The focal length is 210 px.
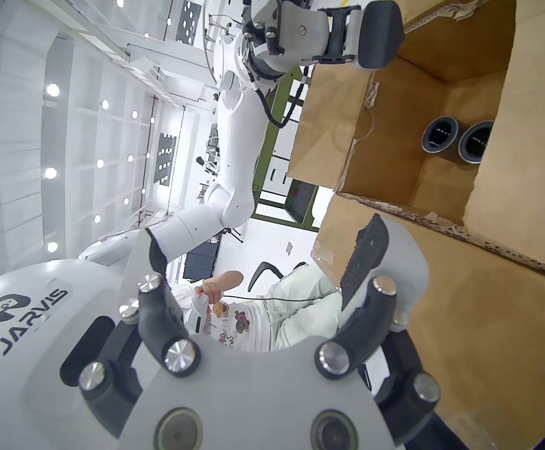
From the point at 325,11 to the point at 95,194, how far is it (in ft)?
21.960

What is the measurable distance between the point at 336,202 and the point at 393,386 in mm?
285

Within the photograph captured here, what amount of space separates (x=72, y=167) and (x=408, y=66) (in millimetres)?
6190

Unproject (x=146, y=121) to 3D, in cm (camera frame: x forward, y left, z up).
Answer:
(641.2, 378.0, 300.5)

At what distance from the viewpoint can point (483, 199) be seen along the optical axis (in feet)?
0.495

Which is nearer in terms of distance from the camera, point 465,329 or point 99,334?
point 465,329

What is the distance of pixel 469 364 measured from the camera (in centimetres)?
12.6

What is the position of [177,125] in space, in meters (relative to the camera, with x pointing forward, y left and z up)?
(6.557, 2.841, 2.923)

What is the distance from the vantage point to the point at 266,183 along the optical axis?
2.072 meters

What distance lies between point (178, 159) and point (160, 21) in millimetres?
3822

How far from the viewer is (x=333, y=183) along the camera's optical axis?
1.153 feet

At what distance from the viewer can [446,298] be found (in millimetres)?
154

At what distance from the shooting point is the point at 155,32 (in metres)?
5.332

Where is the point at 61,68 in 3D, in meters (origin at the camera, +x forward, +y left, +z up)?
(3.580, 3.936, 2.855)

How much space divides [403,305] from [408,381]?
0.080 ft

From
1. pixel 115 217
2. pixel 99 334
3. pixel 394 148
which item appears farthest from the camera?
pixel 115 217

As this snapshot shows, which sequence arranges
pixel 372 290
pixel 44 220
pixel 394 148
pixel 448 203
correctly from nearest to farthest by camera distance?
1. pixel 372 290
2. pixel 448 203
3. pixel 394 148
4. pixel 44 220

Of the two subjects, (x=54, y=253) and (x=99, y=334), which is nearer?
(x=99, y=334)

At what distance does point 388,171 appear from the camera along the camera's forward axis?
34.9cm

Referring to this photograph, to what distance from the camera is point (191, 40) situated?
5.430 metres

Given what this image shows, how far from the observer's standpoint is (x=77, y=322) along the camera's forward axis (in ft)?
0.567

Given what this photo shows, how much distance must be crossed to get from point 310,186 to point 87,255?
3.272ft

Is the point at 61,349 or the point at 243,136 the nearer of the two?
the point at 61,349
